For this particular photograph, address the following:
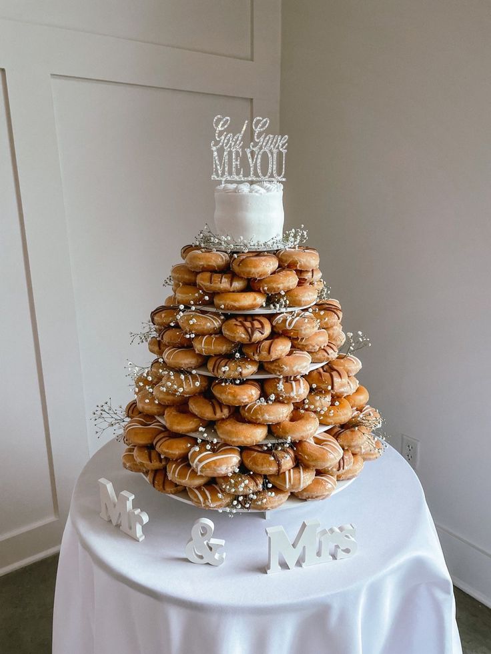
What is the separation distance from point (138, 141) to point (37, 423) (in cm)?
123

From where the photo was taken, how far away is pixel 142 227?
6.97 ft

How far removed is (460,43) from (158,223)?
51.1 inches

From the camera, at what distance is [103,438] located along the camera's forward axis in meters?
2.25

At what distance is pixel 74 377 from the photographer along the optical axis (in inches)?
81.4

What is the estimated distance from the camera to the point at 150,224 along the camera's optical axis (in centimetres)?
214

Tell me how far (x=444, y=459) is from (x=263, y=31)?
6.44ft

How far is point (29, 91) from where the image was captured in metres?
1.75

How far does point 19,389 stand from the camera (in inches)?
77.7

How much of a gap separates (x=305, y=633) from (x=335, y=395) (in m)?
0.50

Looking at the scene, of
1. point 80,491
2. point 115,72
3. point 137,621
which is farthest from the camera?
point 115,72

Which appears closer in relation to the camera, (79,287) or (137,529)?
(137,529)

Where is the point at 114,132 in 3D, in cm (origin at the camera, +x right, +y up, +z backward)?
(-52, 77, -197)

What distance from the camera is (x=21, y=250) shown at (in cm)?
186

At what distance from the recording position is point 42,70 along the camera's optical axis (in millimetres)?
1748

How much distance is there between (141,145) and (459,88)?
1.20 metres

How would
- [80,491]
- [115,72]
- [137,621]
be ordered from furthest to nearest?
[115,72] > [80,491] > [137,621]

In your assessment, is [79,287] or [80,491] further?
[79,287]

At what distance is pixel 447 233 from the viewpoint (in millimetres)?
1744

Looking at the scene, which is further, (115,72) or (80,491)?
(115,72)

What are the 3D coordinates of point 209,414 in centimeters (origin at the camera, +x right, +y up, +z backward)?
(-8, -19, -108)

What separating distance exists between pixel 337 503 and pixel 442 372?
0.83m

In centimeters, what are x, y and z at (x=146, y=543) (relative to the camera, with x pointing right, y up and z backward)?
(-22, -48, -111)
